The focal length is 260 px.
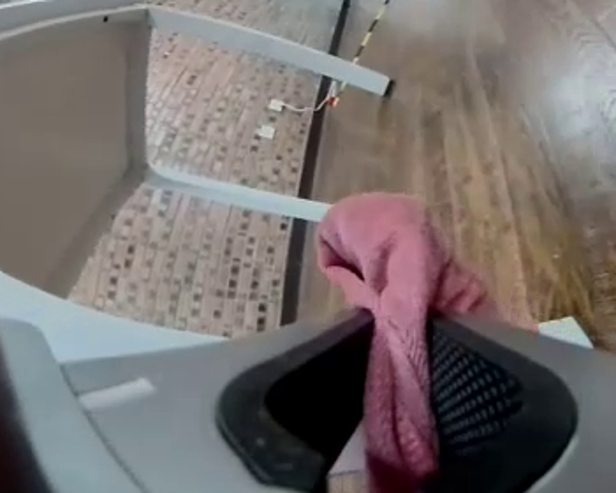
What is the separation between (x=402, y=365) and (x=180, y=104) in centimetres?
212.3

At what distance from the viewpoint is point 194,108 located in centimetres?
173.7

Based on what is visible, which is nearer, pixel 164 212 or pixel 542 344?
pixel 542 344

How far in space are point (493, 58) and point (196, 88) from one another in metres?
2.059

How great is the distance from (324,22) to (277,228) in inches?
85.76

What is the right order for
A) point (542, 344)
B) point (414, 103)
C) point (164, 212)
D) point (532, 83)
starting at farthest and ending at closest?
1. point (164, 212)
2. point (414, 103)
3. point (532, 83)
4. point (542, 344)

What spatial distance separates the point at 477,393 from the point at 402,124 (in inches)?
22.06

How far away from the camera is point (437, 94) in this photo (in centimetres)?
37.5

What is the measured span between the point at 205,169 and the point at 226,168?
0.131 meters

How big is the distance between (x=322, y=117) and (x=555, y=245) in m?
2.024

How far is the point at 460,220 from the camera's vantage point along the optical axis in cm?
30.2

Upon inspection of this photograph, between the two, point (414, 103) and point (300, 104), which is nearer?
point (414, 103)

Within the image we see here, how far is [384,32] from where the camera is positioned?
763 millimetres

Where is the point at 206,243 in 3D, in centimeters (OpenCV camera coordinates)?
(-58.4, -0.3, 161.8)

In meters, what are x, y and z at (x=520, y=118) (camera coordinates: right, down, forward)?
(0.220, -0.132, 0.199)

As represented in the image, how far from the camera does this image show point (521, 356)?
5.9 centimetres

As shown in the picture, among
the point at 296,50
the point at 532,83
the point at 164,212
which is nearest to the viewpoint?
the point at 532,83

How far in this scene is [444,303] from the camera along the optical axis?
10.6 cm

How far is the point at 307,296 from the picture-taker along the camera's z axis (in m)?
1.340

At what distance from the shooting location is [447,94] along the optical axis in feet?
1.119

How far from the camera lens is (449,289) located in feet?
0.352

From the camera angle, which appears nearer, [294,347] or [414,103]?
[294,347]

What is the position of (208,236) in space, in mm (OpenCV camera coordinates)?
(-578, -43, 1625)
